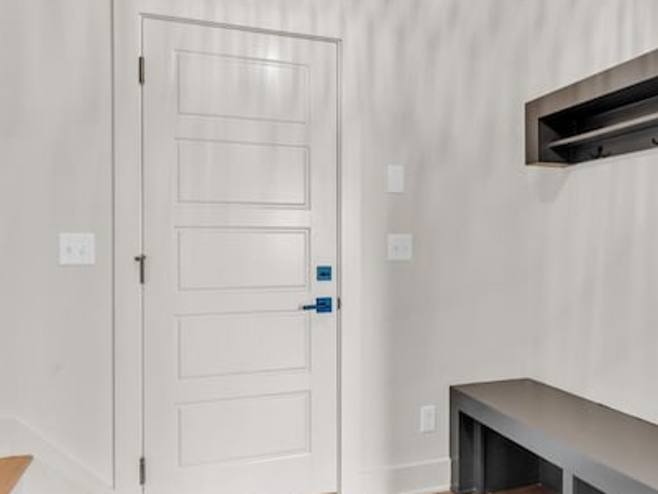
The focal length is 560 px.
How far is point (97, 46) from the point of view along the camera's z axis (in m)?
2.26

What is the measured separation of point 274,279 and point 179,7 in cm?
121

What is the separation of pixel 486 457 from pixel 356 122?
1733 mm

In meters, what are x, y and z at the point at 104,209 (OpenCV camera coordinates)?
(-0.90, -0.15, 2.27)

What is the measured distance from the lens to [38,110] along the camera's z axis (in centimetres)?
220

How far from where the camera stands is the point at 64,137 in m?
2.23

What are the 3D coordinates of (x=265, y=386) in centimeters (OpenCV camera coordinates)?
(-28, 62, 250)

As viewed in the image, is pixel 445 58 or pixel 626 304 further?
pixel 445 58

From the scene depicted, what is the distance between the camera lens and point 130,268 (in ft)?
7.52

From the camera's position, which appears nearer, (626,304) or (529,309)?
(626,304)

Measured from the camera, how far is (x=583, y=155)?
2.58 m

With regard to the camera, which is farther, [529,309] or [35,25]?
[529,309]

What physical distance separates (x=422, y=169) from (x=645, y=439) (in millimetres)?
1478

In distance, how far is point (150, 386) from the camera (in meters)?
2.34

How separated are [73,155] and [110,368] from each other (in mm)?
862

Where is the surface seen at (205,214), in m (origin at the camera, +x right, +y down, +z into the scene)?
(-0.53, -0.14, 2.42)

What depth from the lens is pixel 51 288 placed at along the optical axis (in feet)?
7.26

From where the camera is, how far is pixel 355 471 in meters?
2.59

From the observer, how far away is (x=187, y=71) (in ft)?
7.87

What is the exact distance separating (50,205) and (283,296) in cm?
101

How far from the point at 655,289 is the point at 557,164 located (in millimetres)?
750
